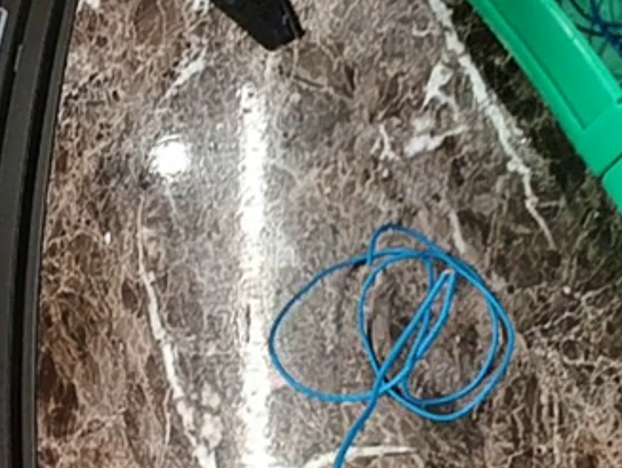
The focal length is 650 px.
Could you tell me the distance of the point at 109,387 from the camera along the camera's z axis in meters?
0.286

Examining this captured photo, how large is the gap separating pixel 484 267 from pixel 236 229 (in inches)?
4.22

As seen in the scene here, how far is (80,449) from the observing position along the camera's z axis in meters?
0.283

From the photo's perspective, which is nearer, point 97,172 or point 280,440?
point 280,440

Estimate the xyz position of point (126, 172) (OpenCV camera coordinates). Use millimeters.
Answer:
(-91, -29, 311)

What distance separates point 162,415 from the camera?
0.901ft

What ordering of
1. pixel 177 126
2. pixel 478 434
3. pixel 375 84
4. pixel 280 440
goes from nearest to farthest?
pixel 478 434 < pixel 280 440 < pixel 375 84 < pixel 177 126

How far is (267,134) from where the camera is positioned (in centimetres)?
29.2

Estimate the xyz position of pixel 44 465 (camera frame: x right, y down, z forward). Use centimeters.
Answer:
(-13.1, 11.2, 28.7)

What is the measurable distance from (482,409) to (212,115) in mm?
179

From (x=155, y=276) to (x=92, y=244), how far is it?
4.1cm

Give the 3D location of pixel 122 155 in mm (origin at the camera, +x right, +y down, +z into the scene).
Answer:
(-94, -38, 314)

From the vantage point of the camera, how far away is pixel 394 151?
271mm

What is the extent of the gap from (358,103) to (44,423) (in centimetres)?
21.2

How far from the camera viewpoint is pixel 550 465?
0.222 meters

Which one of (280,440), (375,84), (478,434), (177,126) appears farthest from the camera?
(177,126)

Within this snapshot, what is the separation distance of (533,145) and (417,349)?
9.5 cm

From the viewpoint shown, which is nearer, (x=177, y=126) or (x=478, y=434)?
(x=478, y=434)

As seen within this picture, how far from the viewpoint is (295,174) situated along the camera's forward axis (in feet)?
0.927

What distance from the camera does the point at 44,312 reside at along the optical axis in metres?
0.306

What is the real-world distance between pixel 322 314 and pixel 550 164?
111 mm

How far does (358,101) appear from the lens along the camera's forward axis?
28.2cm
